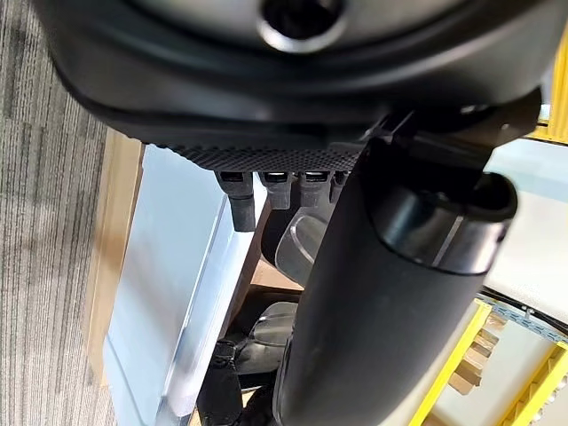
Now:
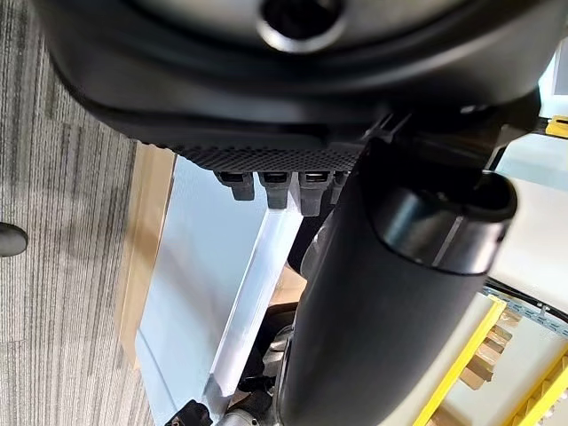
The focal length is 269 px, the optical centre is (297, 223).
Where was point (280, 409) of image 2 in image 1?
on the gripper
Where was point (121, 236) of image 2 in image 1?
[88, 243]
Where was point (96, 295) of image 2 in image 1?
[62, 307]
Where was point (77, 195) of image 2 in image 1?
[39, 199]
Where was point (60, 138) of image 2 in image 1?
[20, 139]
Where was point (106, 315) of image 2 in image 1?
[73, 327]
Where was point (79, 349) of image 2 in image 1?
[45, 365]
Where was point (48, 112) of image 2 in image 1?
[7, 111]
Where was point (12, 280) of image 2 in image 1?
out of view
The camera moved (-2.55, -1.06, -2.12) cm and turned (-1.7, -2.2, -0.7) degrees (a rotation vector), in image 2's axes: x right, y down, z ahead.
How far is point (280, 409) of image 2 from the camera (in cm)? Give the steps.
Match in image 1: it moves with the camera, so can't triangulate
Depth: about 9.5 cm
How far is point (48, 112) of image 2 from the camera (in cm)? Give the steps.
Match in image 1: (7, 111)
Lens distortion: too large to triangulate
Depth: about 49.0 cm
